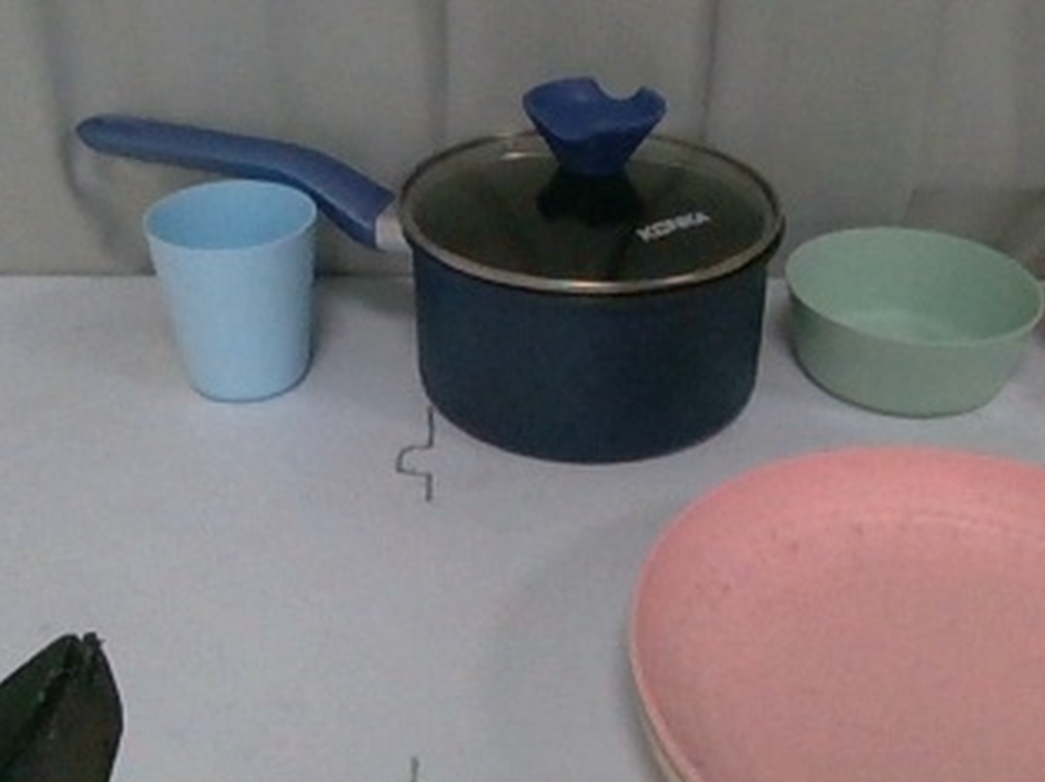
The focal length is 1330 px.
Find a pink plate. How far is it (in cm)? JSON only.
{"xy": [920, 663], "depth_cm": 45.7}
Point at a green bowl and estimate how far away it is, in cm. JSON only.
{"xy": [883, 291], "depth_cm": 67.7}
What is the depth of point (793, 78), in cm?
64.0
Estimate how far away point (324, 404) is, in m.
0.615
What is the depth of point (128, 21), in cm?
62.4
